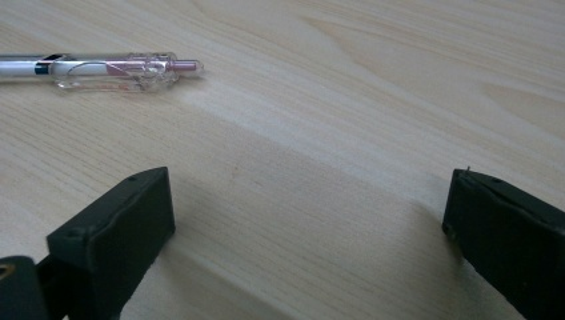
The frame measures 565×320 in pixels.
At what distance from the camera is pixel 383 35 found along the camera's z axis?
0.457ft

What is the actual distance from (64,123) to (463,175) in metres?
0.14

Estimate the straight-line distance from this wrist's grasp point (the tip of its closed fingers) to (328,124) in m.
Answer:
0.02

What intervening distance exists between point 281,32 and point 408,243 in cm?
10.8

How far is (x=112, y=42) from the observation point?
0.14 m

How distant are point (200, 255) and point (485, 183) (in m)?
0.08

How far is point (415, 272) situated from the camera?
0.09m

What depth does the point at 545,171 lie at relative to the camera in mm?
107

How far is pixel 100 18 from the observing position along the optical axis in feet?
0.48

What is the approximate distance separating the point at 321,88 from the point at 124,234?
93 millimetres

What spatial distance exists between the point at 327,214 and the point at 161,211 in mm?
53

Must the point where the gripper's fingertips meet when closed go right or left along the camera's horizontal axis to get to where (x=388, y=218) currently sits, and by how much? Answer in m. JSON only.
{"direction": "right", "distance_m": 0.028}

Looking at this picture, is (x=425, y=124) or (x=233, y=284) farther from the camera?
(x=425, y=124)

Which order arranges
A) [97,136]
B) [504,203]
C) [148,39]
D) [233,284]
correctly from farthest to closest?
[148,39] > [97,136] > [233,284] > [504,203]

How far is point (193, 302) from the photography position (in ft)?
0.29

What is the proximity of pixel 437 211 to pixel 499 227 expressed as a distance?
0.03 m

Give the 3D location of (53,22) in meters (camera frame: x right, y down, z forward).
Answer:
(-0.114, -0.069, 0.144)

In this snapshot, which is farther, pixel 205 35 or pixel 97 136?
pixel 205 35

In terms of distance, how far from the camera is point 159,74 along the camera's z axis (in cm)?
11.8

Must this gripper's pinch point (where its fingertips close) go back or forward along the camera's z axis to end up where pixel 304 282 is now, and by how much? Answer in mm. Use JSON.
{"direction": "back", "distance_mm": 22}

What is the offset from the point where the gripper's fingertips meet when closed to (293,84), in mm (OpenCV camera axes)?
(-4, -39, 13)

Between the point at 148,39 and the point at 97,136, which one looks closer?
the point at 97,136

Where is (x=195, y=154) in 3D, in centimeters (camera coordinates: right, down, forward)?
(-3.3, -0.2, 11.0)

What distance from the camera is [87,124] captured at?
0.12 metres

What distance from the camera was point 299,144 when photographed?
4.41 inches

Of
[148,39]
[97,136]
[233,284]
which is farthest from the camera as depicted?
[148,39]

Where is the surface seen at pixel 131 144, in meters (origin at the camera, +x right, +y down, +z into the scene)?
(-0.059, -0.006, 0.112)
